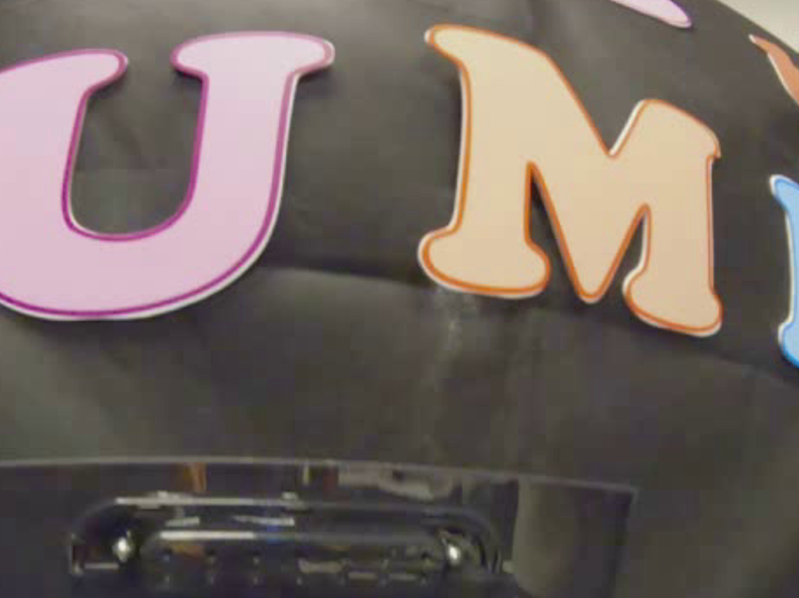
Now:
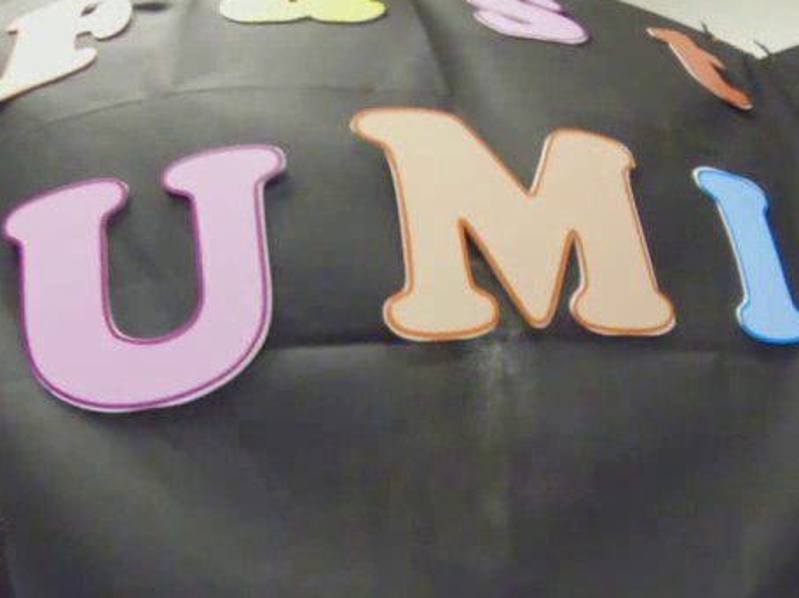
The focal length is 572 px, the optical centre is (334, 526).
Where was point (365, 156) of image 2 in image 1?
[433, 72]
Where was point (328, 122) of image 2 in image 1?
[396, 31]
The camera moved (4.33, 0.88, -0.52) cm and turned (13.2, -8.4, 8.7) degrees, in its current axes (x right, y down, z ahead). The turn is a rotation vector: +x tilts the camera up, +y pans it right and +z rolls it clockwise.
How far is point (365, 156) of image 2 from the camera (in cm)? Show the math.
In image 1: (433, 72)
Lens distortion: too large to triangulate
Estimated depth: about 41.4 cm
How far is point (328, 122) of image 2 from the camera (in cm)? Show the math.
In image 1: (396, 31)
Lens distortion: too large to triangulate
Estimated depth: about 41.1 cm
